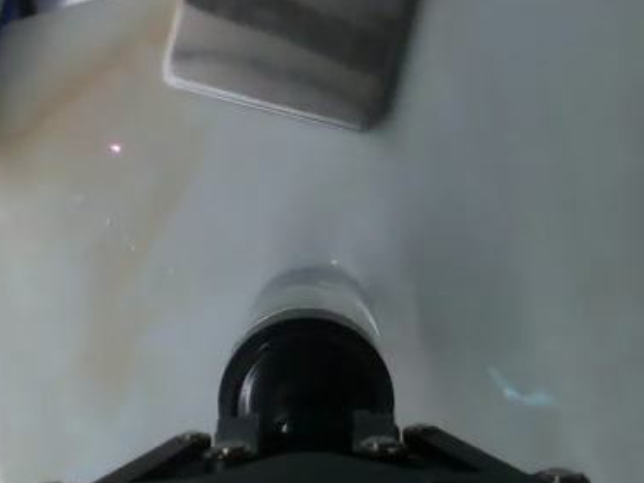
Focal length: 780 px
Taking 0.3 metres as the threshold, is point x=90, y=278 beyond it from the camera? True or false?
True.
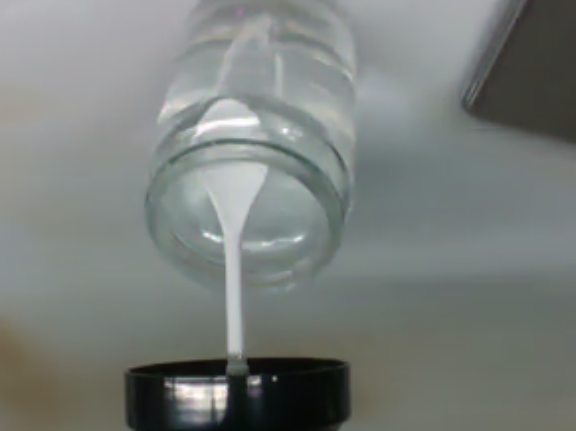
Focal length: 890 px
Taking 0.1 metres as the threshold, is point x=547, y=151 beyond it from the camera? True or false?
True.
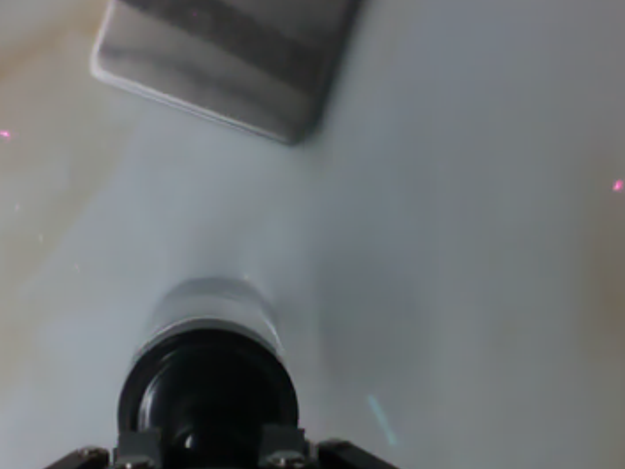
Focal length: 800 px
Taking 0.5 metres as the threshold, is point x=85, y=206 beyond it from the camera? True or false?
False.
